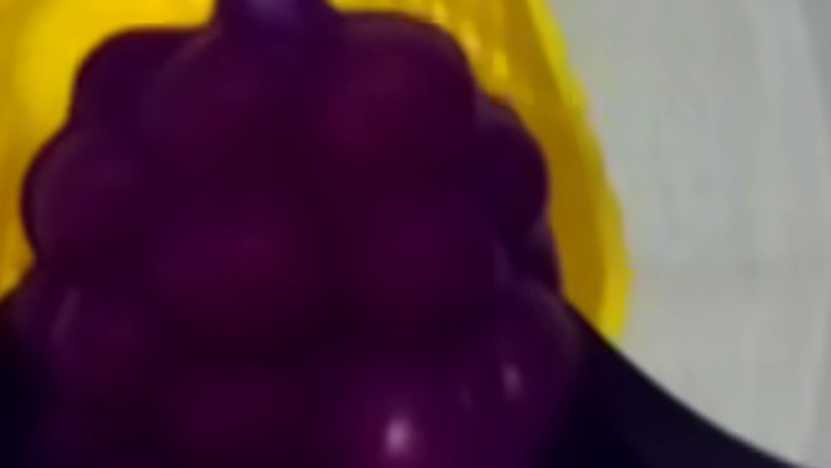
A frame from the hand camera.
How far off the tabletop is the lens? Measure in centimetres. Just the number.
33.3

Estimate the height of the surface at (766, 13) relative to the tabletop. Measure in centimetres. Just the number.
0.0

